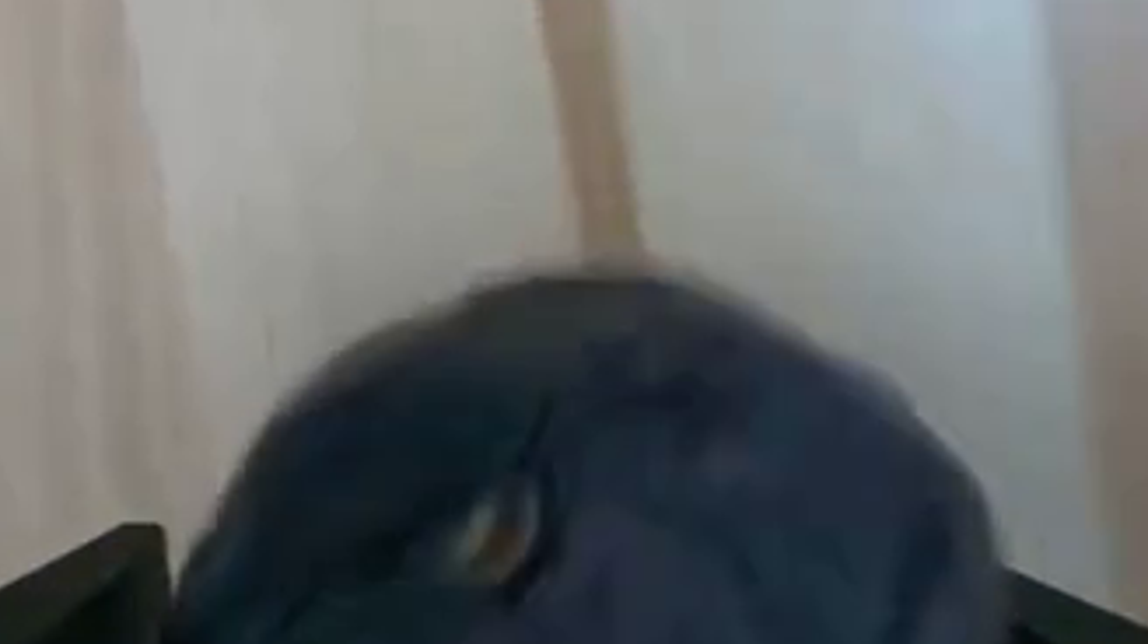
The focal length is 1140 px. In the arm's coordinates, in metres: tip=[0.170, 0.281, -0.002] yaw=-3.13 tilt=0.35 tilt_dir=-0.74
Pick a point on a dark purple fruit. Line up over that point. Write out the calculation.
Dark purple fruit: pixel (572, 617)
Spot straight below the gripper: (528, 571)
Offset right in the picture ≈ 0.008 m
Offset up in the picture ≈ 0.009 m (measured parallel to the ground, though from here the point appears below the landing spot)
Picture right, in the arm's axes = (cos(yaw), sin(yaw)) = (cos(-3.13), sin(-3.13)) = (-1.000, -0.012)
Picture up, in the arm's axes = (-sin(yaw), cos(yaw)) = (0.012, -1.000)
Move = offset right × picture right + offset up × picture up = 0.008 × (-1.000, -0.012) + 0.009 × (0.012, -1.000) = (-0.008, -0.009) m
Goal = tip + move = (0.170, 0.281) + (-0.008, -0.009) = (0.162, 0.272) m
Distance to move = √((-0.008)² + (-0.009)²) = 0.012 m
Lined up before the move (within 0.02 m)? 0.012 < 0.02, so yes
